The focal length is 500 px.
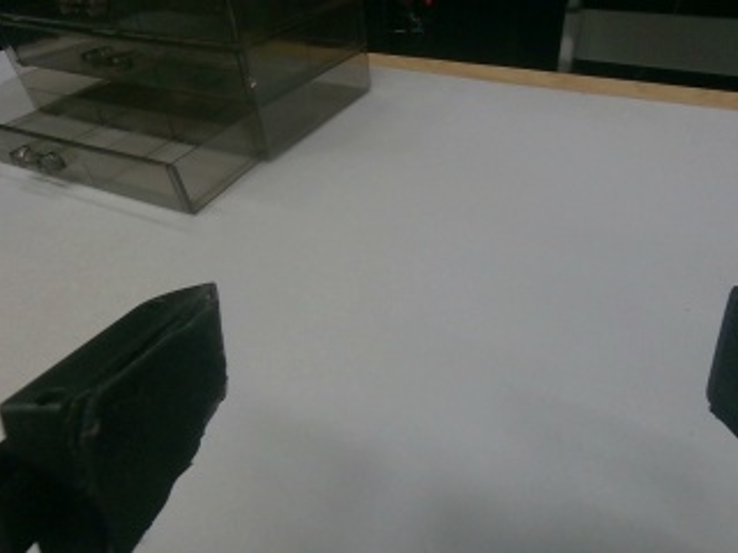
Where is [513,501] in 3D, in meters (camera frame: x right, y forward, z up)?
(0.043, 0.145, -0.067)

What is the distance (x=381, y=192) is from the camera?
0.932ft

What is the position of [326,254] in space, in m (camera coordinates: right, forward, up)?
(-0.020, 0.245, 0.011)

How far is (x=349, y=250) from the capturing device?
246mm

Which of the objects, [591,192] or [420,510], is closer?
[420,510]

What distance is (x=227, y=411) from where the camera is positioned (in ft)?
0.596

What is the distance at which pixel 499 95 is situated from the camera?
37.7cm

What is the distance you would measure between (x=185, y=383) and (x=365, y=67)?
0.359 meters

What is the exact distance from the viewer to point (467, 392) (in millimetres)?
176

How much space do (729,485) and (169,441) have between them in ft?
0.512

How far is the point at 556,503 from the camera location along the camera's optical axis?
14.3 centimetres

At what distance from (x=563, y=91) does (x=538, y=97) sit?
0.080 feet

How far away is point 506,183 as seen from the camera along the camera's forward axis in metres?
0.279

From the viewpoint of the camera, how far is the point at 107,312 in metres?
0.229

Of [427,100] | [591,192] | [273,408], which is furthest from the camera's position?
[427,100]

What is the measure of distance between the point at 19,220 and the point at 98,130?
114mm

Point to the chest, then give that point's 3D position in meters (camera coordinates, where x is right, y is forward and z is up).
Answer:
(181, 70), at (-0.113, 0.314, 0.125)

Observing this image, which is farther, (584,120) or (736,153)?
(584,120)
